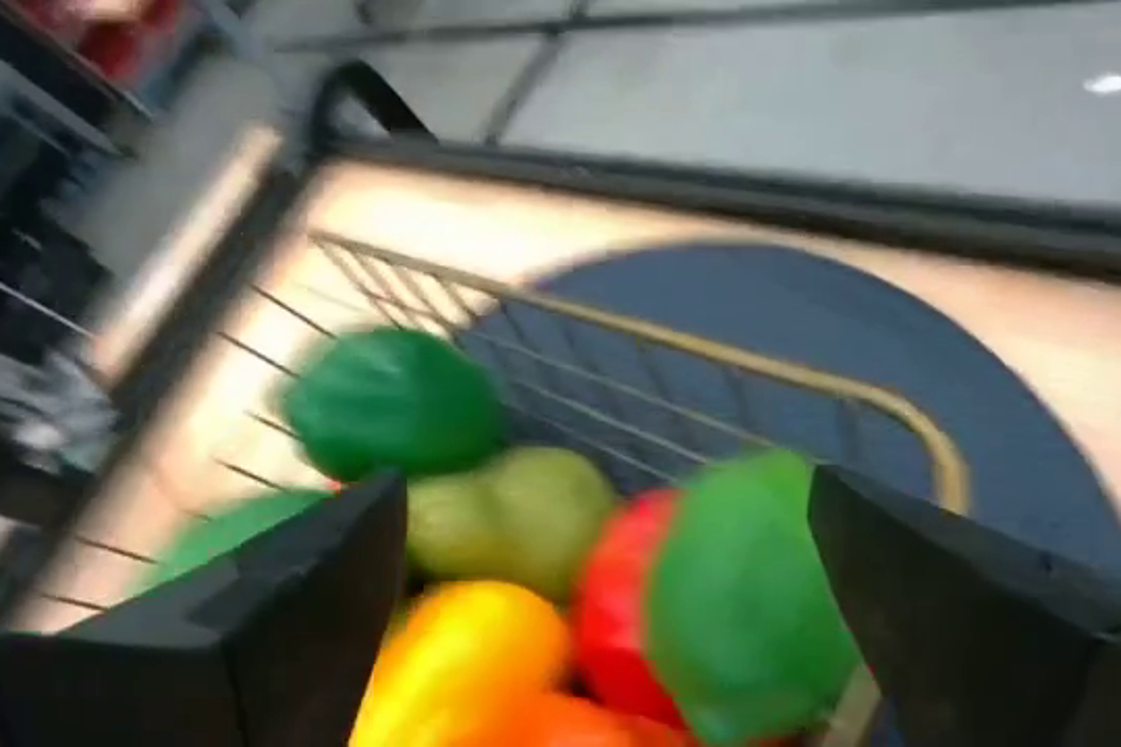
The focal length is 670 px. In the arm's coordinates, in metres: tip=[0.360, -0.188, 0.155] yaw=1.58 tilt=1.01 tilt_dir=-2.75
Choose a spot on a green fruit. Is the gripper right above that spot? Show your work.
Green fruit: pixel (758, 598)
Spot straight below the gripper: (716, 570)
Gap right in the picture ~ 0.009 m
Gap up in the picture ~ -0.007 m
Picture right, in the arm's axes = (cos(yaw), sin(yaw)) = (cos(1.58), sin(1.58)) = (-0.009, 1.000)
Picture up, in the arm's axes = (-sin(yaw), cos(yaw)) = (-1.000, -0.009)
Move = gap right * picture right + gap up * picture up = 0.009 * (-0.009, 1.000) + (-0.007) * (-1.000, -0.009) = (0.007, 0.009) m
Target = tip + move = (0.360, -0.188) + (0.007, 0.009) = (0.367, -0.179) m
Length of the move = sqrt(0.007**2 + 0.009**2) = 0.011 m
Lined up (within 0.02 m)? 0.011 < 0.02, so yes
